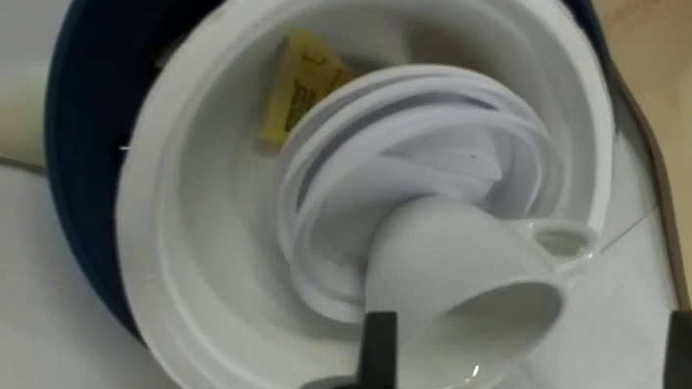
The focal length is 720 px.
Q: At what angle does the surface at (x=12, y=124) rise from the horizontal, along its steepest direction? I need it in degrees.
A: 10°
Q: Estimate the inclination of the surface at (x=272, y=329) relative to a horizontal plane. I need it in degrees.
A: 38°
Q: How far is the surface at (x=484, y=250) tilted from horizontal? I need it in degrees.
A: 63°
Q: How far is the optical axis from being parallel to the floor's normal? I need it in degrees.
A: 14°
